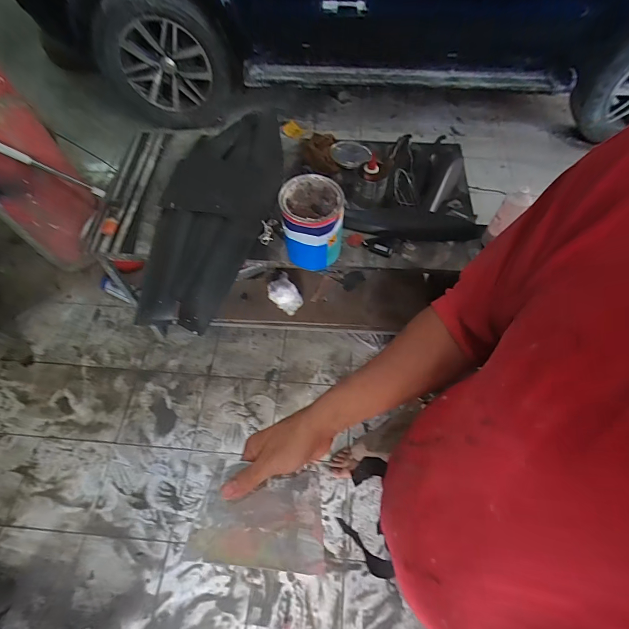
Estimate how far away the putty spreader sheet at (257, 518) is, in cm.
38.2
